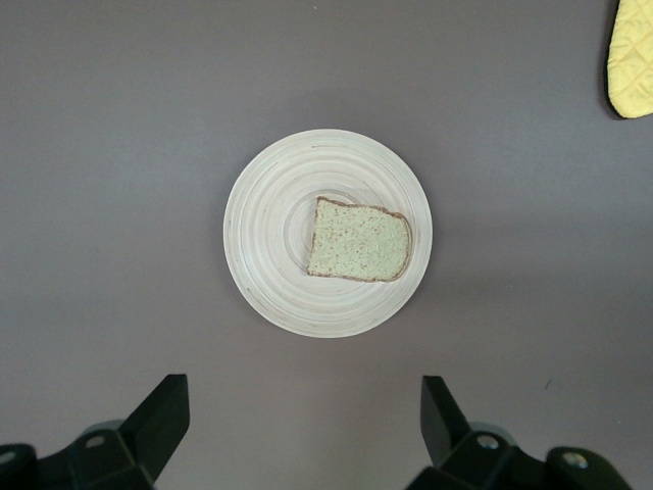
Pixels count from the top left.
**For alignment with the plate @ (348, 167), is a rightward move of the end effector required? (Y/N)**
Y

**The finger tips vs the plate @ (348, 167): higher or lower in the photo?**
lower

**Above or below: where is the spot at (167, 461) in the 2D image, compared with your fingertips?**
below

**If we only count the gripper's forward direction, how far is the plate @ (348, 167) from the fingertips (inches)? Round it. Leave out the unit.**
16

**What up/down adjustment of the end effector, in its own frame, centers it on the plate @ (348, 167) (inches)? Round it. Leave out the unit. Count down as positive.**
-6

